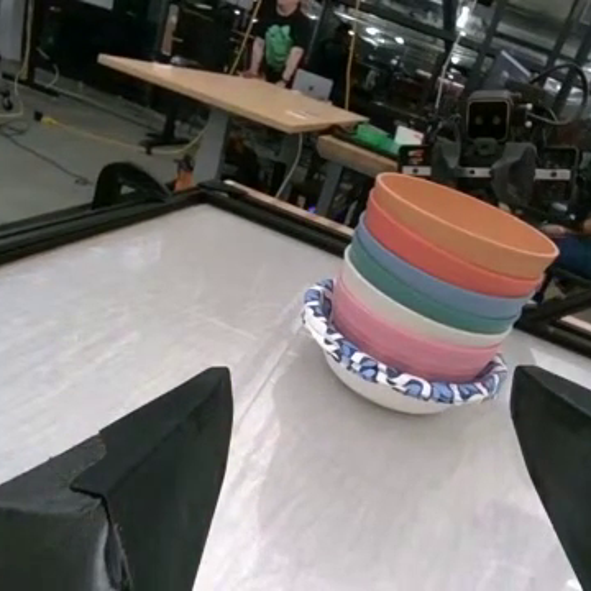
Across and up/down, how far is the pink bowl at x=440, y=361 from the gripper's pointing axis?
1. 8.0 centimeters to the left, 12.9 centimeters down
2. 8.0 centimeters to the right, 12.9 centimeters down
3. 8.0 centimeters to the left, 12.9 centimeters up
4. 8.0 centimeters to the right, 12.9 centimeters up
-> 2
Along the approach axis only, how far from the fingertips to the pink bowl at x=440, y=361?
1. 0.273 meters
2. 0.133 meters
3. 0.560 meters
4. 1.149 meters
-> 1
